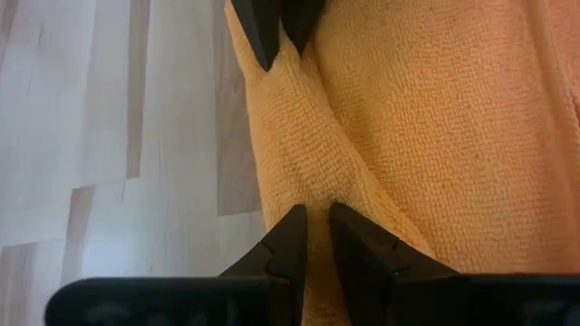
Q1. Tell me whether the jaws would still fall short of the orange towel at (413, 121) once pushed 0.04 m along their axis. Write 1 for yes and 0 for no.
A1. 0

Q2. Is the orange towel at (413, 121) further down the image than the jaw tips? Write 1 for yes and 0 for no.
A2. 0

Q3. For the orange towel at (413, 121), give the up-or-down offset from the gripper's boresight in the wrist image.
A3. up 0.031 m

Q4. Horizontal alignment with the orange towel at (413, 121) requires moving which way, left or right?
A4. right

